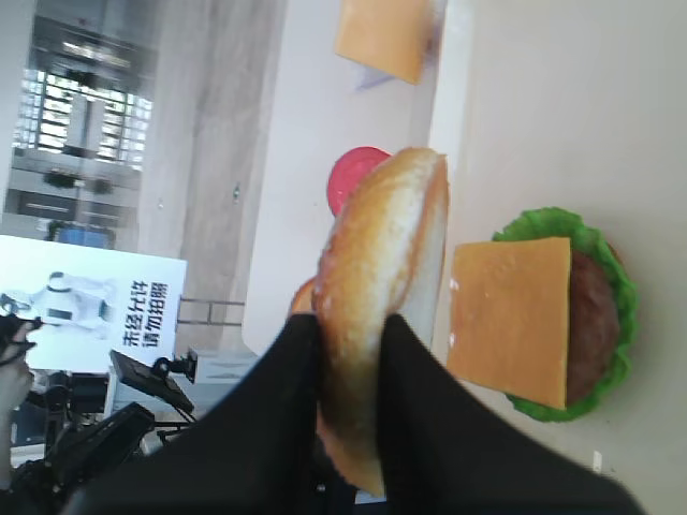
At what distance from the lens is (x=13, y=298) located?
2694 mm

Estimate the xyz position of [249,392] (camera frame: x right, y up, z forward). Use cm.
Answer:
(-1.5, -2.4, 8.4)

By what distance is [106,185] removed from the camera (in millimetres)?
4058

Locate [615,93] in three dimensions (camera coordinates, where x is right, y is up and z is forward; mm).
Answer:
(160, 87, 314)

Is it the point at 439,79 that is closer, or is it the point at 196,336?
the point at 439,79

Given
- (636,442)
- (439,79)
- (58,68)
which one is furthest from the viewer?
(58,68)

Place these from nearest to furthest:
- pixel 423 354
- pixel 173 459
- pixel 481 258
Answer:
pixel 173 459 < pixel 423 354 < pixel 481 258

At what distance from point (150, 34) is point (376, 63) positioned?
407.6cm

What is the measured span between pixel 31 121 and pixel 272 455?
174.47 inches

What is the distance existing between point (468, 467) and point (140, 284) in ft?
10.177

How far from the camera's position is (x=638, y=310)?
11.22 inches

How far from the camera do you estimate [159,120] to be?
4.102 m

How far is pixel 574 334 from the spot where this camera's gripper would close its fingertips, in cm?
18.7

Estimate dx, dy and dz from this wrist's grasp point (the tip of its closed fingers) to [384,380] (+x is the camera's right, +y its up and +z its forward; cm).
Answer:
(0.8, -0.1, -2.3)

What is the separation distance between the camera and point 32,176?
12.677 feet

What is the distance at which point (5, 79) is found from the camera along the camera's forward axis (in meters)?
3.663

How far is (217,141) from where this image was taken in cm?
401.6

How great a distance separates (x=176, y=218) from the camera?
4280 mm

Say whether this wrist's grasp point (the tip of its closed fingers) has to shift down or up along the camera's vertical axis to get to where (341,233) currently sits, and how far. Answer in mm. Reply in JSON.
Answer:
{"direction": "up", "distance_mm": 27}

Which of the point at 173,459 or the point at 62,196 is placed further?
the point at 62,196

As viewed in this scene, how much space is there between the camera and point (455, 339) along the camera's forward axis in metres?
0.336

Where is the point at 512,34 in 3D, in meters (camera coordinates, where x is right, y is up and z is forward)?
(0.123, 0.153, 0.391)

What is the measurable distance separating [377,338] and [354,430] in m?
0.023

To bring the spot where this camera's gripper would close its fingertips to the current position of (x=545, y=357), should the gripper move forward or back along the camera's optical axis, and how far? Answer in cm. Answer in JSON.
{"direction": "forward", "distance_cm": 15.1}

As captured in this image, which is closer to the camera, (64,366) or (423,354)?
(423,354)

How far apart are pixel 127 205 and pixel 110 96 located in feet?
2.727

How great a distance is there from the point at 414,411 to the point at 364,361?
33 millimetres
